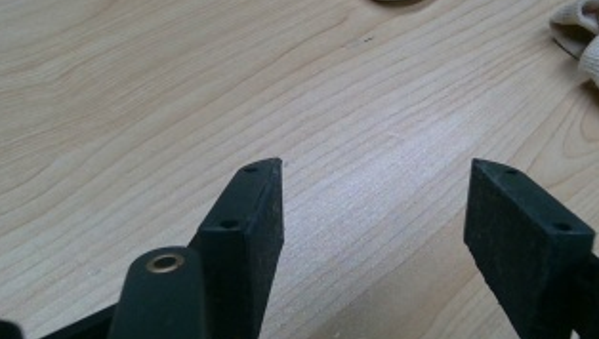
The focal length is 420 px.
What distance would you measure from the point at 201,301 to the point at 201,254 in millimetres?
14

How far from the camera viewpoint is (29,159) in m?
0.18

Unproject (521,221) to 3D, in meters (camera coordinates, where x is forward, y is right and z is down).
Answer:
(0.075, 0.042, 0.010)

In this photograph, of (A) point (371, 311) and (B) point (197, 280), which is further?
(A) point (371, 311)

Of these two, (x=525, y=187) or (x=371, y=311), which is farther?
(x=371, y=311)

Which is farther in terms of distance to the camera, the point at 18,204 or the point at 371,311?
the point at 18,204

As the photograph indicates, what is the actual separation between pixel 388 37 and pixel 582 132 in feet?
0.34

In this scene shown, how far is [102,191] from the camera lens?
169 mm

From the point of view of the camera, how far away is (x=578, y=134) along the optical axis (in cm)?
17.1

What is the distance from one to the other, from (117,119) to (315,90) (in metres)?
0.09

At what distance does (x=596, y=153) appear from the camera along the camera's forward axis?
16.5 centimetres

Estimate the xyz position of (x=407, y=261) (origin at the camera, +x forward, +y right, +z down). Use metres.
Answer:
(0.145, 0.039, 0.033)

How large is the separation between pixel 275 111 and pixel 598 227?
0.454 feet

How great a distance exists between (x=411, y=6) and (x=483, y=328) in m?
0.17

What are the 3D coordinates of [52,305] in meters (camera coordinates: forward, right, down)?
(0.145, -0.082, 0.045)

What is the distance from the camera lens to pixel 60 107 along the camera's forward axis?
0.641ft

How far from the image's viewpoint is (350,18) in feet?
0.73

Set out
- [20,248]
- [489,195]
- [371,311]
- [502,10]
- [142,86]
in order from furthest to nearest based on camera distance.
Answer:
[502,10] → [142,86] → [20,248] → [371,311] → [489,195]

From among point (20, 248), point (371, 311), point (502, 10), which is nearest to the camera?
point (371, 311)

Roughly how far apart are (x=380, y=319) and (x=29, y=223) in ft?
0.44

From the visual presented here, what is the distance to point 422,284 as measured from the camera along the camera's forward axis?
0.14 m

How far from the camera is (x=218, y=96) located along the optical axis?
7.65 inches

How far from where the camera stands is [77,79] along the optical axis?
0.20 m
